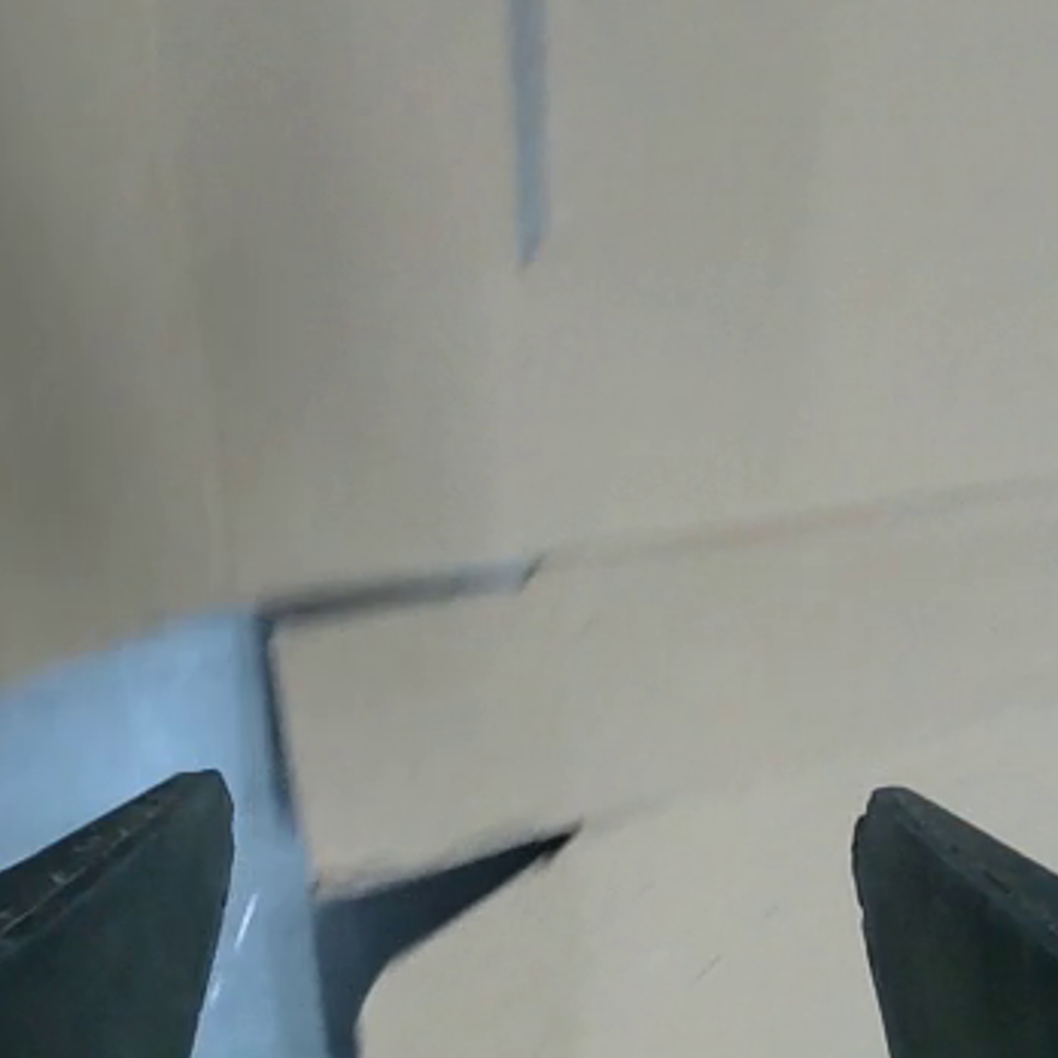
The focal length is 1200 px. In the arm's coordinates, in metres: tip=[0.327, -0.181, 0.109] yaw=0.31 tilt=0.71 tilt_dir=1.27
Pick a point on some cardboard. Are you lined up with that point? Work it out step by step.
Cardboard: pixel (253, 256)
Where the gripper would land if lowered vertically: (315, 600)
Gap right in the picture ≈ -0.008 m
Gap up in the picture ≈ 0.063 m
Picture right, in the arm's axes = (cos(yaw), sin(yaw)) = (cos(0.31), sin(0.31)) = (0.952, 0.305)
Picture up, in the arm's axes = (-sin(yaw), cos(yaw)) = (-0.305, 0.952)
Move = gap right × picture right + gap up × picture up = -0.008 × (0.952, 0.305) + 0.063 × (-0.305, 0.952) = (-0.027, 0.058) m
Goal = tip + move = (0.327, -0.181) + (-0.027, 0.058) = (0.300, -0.123) m
Length of the move = √((-0.027)² + 0.058²) = 0.064 m
Lined up (within 0.02 m)? 0.064 ≥ 0.02, so no
